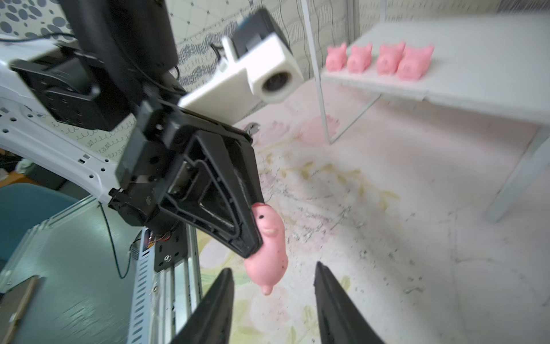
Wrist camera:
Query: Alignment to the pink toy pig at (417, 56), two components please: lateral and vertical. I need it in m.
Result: 0.179m to the right and 0.097m up
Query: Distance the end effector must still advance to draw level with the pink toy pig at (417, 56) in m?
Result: 0.212m
